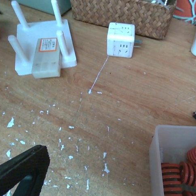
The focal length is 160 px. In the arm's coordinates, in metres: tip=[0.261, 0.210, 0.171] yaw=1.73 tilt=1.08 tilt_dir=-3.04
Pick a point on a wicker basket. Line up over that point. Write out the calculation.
Wicker basket: at (123, 12)
Going straight down, the gripper lands at: (113, 183)
Gap right in the picture ≈ 0.009 m
Gap up in the picture ≈ 0.351 m
Picture right, in the arm's axes = (cos(yaw), sin(yaw)) = (cos(1.73), sin(1.73)) = (-0.159, 0.987)
Picture up, in the arm's axes = (-sin(yaw), cos(yaw)) = (-0.987, -0.159)
Move = gap right × picture right + gap up × picture up = 0.009 × (-0.159, 0.987) + 0.351 × (-0.987, -0.159) = (-0.348, -0.047) m
Target = tip + move = (0.261, 0.210) + (-0.348, -0.047) = (-0.087, 0.163) m
Distance to move = √((-0.348)² + (-0.047)²) = 0.351 m
Already lined up (within 0.02 m)? 0.351 ≥ 0.02, so no
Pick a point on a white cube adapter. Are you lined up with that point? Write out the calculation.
White cube adapter: at (121, 39)
Going straight down, the gripper lands at: (113, 183)
Gap right in the picture ≈ 0.005 m
Gap up in the picture ≈ 0.257 m
Picture right, in the arm's axes = (cos(yaw), sin(yaw)) = (cos(1.73), sin(1.73)) = (-0.159, 0.987)
Picture up, in the arm's axes = (-sin(yaw), cos(yaw)) = (-0.987, -0.159)
Move = gap right × picture right + gap up × picture up = 0.005 × (-0.159, 0.987) + 0.257 × (-0.987, -0.159) = (-0.254, -0.036) m
Target = tip + move = (0.261, 0.210) + (-0.254, -0.036) = (0.007, 0.174) m
Distance to move = √((-0.254)² + (-0.036)²) = 0.257 m
Lined up (within 0.02 m)? 0.257 ≥ 0.02, so no
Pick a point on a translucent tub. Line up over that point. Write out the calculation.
Translucent tub: at (192, 141)
Going straight down, the gripper lands at: (113, 183)
Gap right in the picture ≈ 0.113 m
Gap up in the picture ≈ 0.053 m
Picture right, in the arm's axes = (cos(yaw), sin(yaw)) = (cos(1.73), sin(1.73)) = (-0.159, 0.987)
Picture up, in the arm's axes = (-sin(yaw), cos(yaw)) = (-0.987, -0.159)
Move = gap right × picture right + gap up × picture up = 0.113 × (-0.159, 0.987) + 0.053 × (-0.987, -0.159) = (-0.070, 0.103) m
Target = tip + move = (0.261, 0.210) + (-0.070, 0.103) = (0.191, 0.313) m
Distance to move = √((-0.070)² + 0.103²) = 0.125 m
Already lined up (within 0.02 m)? 0.125 ≥ 0.02, so no
